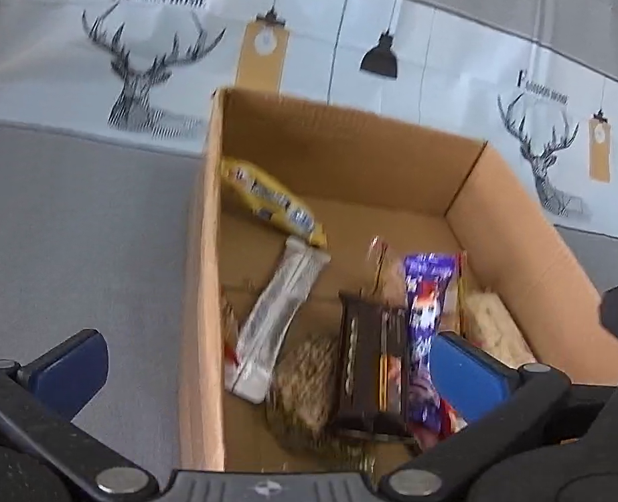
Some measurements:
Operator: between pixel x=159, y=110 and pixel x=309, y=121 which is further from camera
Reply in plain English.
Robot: In this photo, of pixel x=159, y=110 and pixel x=309, y=121, the more distant one is pixel x=159, y=110.
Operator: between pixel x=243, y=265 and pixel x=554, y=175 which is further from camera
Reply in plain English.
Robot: In this photo, of pixel x=243, y=265 and pixel x=554, y=175, the more distant one is pixel x=554, y=175.
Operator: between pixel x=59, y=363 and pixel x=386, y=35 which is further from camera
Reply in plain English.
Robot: In this photo, of pixel x=59, y=363 and pixel x=386, y=35, the more distant one is pixel x=386, y=35.
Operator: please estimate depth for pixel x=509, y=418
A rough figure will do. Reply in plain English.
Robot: Judging by eye, pixel x=509, y=418 is 8cm from the camera.
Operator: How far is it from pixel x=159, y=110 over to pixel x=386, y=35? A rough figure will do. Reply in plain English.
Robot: Going straight from pixel x=159, y=110 to pixel x=386, y=35 covers 33cm.
